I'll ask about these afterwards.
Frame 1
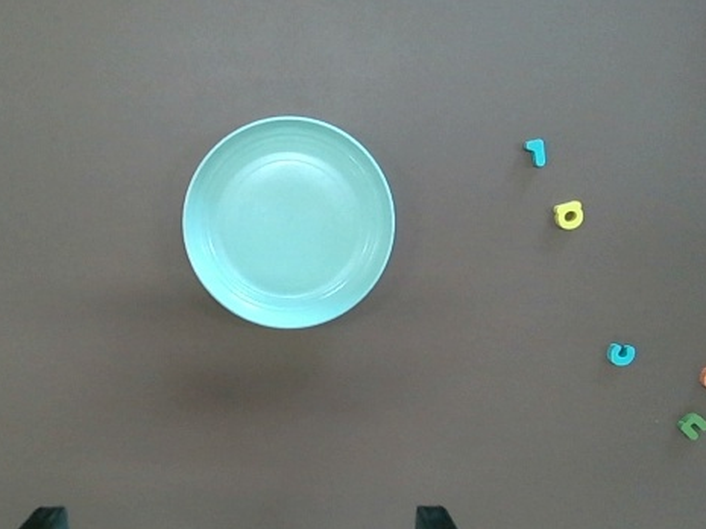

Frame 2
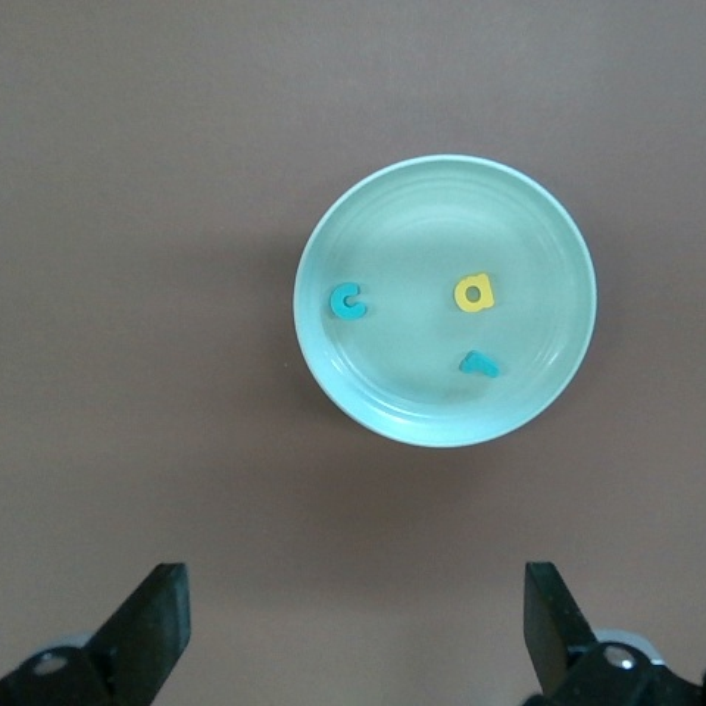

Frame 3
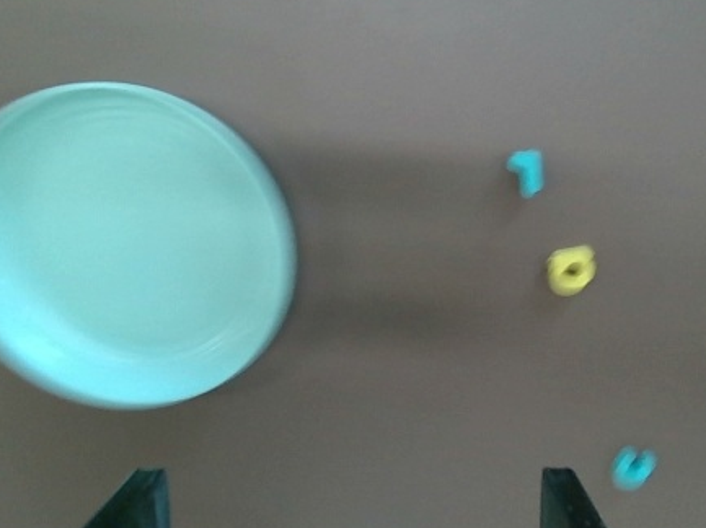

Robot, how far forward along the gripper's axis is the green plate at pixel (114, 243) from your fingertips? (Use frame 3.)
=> 0.225m
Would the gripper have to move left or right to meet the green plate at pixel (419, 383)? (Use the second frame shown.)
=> right
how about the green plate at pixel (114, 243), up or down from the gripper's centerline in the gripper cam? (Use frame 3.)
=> up
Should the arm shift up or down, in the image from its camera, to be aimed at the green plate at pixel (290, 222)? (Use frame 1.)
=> up
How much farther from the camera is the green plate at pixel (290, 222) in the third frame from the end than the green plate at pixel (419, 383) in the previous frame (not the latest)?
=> 0.158m
